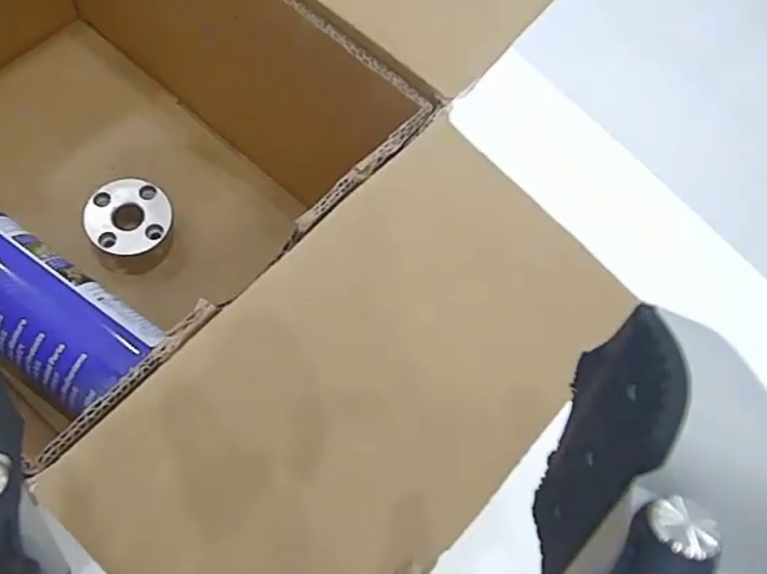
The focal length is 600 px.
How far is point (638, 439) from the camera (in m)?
0.08
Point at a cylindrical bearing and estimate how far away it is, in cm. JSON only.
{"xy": [126, 214], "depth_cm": 39.1}
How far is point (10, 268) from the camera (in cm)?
31.8
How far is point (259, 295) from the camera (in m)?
0.23
